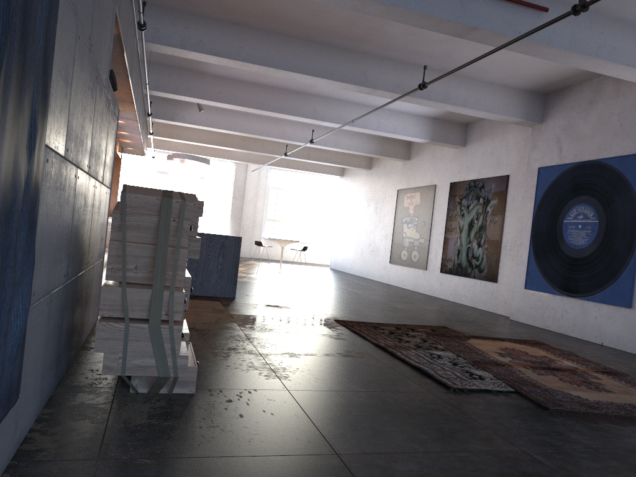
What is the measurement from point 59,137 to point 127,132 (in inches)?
343

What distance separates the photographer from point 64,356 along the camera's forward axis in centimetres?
353

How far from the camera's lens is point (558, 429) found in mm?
3564

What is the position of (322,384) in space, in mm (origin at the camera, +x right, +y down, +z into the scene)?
(-142, 982, 4044)

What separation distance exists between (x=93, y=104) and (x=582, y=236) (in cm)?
714

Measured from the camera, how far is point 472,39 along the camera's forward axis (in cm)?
616

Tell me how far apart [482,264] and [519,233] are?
155 centimetres

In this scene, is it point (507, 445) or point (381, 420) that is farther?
point (381, 420)

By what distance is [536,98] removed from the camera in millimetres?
9496

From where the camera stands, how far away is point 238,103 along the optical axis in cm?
1074

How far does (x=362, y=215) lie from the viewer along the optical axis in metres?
18.2

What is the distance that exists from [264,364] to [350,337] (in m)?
1.86

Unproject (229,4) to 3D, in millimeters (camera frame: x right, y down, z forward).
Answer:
(-1457, -3203, 7146)

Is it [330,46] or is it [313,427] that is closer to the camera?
[313,427]

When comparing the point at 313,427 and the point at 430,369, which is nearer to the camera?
the point at 313,427

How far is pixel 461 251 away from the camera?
12.1 metres

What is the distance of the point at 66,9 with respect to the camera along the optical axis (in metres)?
2.47

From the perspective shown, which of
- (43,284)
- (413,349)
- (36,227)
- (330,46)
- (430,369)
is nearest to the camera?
(36,227)

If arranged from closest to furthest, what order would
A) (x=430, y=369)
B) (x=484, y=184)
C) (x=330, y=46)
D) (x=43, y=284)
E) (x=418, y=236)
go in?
(x=43, y=284) → (x=430, y=369) → (x=330, y=46) → (x=484, y=184) → (x=418, y=236)

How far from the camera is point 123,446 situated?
256cm

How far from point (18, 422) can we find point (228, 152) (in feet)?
57.5

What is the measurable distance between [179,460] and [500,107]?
8.33 metres

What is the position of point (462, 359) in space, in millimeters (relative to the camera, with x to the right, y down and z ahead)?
(1205, 1082, 5472)
